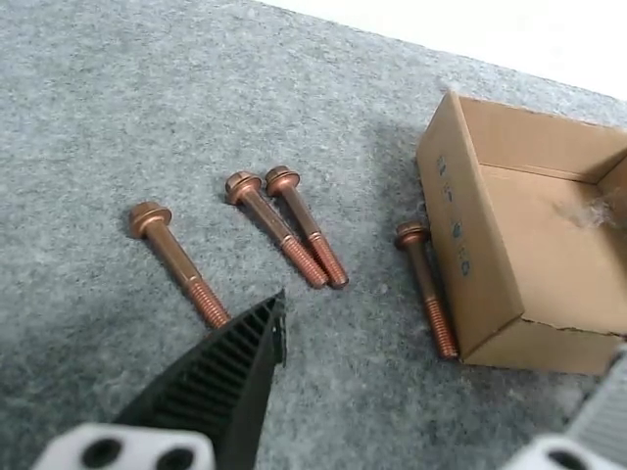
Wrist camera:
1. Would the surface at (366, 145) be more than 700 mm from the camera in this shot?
No.
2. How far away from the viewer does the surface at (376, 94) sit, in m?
0.346
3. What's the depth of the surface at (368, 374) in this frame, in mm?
202
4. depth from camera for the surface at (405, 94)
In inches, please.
13.9
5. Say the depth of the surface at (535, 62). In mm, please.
437
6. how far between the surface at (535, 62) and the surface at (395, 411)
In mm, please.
392
